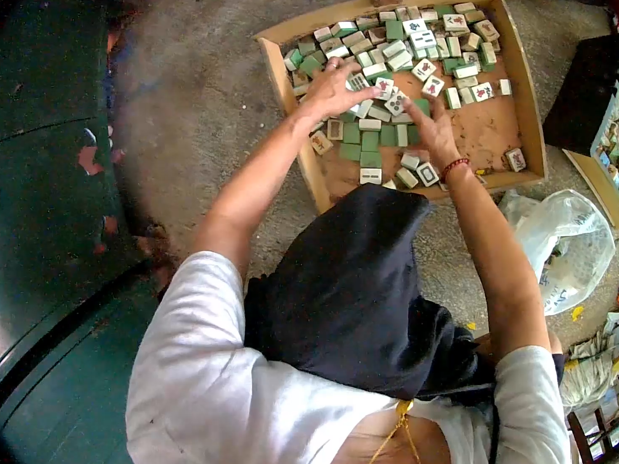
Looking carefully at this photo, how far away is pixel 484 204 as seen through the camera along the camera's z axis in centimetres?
26.7

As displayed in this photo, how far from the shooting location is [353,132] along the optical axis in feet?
1.451

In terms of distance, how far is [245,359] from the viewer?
6.39 inches

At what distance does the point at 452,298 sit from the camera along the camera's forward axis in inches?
20.60

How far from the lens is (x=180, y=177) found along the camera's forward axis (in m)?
0.648

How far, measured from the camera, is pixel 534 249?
0.932 ft

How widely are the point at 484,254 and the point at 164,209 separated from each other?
81.1 cm

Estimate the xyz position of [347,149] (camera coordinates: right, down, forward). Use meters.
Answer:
(0.066, -0.151, 0.452)

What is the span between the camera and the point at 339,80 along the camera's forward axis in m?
0.339

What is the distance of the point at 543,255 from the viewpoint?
0.871ft

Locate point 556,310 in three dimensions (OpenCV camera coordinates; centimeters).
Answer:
(46.2, 15.4, 30.5)

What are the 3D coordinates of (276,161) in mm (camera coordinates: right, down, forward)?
(-43, -89, 317)

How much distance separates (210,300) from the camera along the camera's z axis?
193mm

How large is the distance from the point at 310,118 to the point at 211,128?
1.141ft

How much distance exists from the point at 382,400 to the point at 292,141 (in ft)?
1.022
